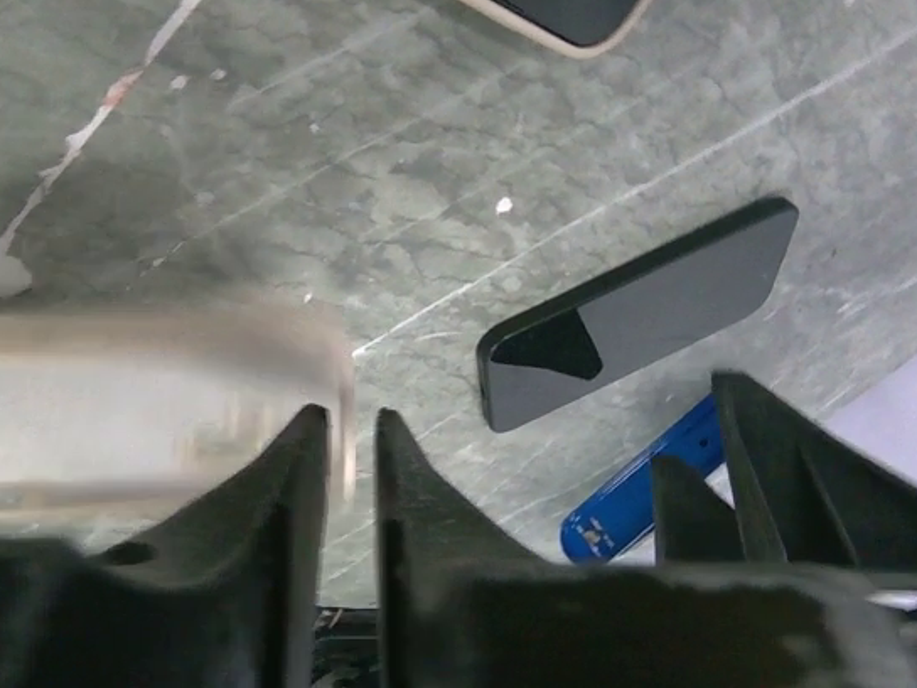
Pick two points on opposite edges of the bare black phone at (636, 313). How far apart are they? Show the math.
True size ≈ 15.0 cm
Edge pixels: (481, 388), (788, 242)
Apparent size = √((788 − 481)² + (388 − 242)²) = 340 px
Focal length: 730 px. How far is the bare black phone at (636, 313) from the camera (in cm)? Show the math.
Depth = focal length × true size / apparent size = 730 × 15.0 / 340 = 32.2 cm
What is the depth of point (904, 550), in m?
0.225
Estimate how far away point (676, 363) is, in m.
0.373
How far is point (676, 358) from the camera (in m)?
0.370
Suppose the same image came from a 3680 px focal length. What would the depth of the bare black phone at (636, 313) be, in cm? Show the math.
Depth = focal length × true size / apparent size = 3680 × 15.0 / 340 = 162.4 cm
